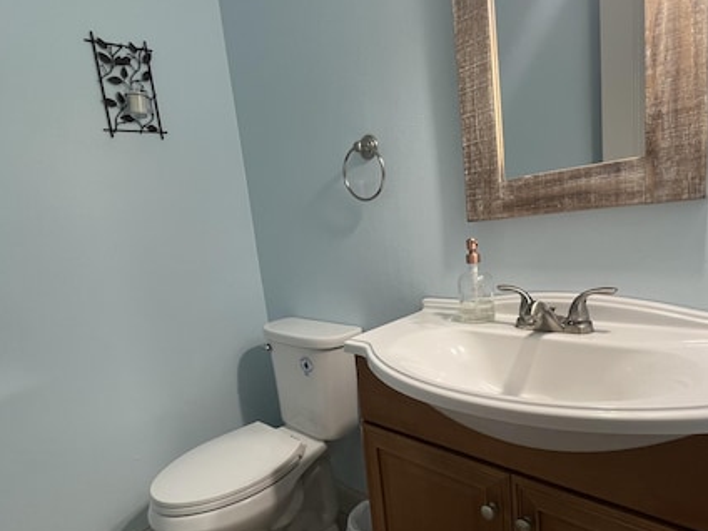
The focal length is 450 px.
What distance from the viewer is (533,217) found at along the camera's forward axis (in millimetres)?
1073

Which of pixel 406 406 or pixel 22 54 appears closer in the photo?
pixel 406 406

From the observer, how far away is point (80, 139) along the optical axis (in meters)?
1.42

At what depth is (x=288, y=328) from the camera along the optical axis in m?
1.55

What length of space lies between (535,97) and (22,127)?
138 cm

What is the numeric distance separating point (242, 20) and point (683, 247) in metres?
1.55

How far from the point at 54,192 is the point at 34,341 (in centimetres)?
45

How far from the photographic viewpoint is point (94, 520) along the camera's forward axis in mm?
1416

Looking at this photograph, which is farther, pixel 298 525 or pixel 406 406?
pixel 298 525

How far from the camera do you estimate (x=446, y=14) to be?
115 cm

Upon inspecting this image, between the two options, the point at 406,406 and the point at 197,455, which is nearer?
the point at 406,406

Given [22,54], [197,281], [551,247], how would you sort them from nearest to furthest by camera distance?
[551,247]
[22,54]
[197,281]

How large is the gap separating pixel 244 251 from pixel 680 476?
1.55 meters

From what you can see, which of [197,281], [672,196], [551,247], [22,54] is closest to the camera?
[672,196]

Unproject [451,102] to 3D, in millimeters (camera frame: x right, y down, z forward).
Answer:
(242, -401, 1172)

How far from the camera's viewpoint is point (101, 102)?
146 cm

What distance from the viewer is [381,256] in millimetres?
1391

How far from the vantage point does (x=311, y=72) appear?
1480 mm

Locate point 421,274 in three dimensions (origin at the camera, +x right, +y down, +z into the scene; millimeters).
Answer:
(192, 31, 1302)

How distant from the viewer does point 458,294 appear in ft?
3.99

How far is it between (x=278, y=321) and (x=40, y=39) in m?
1.12

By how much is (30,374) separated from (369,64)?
134 cm

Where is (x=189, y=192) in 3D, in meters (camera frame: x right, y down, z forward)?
(-0.60, -0.26, 1.66)
